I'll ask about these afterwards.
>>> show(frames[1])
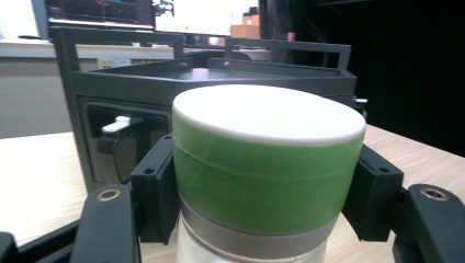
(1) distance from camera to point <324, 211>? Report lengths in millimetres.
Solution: 65 millimeters
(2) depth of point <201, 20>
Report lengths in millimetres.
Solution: 1802 millimeters
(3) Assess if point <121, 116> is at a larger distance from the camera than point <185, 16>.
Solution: no
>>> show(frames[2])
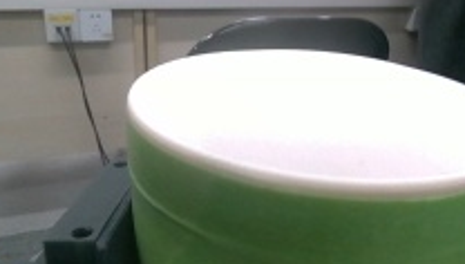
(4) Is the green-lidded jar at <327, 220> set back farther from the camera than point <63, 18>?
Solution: no
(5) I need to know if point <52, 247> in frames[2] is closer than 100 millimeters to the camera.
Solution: yes
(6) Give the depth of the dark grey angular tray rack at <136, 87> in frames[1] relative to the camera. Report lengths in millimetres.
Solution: 182 millimeters
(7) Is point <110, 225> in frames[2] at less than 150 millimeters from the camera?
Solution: yes
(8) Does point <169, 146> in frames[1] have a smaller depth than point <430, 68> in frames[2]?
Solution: yes
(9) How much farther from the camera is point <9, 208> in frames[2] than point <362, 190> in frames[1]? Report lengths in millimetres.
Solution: 1459 millimeters
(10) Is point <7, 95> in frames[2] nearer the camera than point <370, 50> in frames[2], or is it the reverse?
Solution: point <370, 50> in frames[2]
